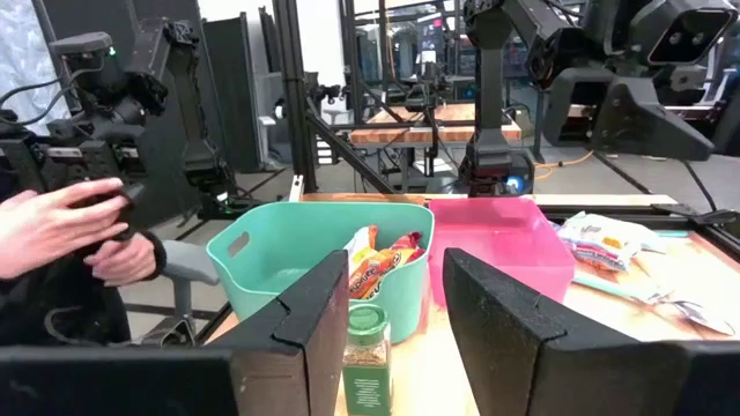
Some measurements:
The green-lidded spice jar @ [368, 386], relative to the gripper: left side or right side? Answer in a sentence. The lateral correction needed for the green-lidded spice jar @ [368, 386] is to the left.
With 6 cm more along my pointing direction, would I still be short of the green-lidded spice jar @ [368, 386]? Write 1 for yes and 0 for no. 1
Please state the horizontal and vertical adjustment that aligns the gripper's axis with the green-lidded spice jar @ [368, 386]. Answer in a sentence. To line the gripper up with the green-lidded spice jar @ [368, 386] in its own frame, it should move 1.0 cm left and 21.1 cm down.
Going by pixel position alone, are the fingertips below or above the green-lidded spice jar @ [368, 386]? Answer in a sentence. The fingertips appear above the green-lidded spice jar @ [368, 386] in the photo.
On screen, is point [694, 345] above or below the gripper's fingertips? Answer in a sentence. Point [694, 345] appears below the gripper's fingertips in the image.
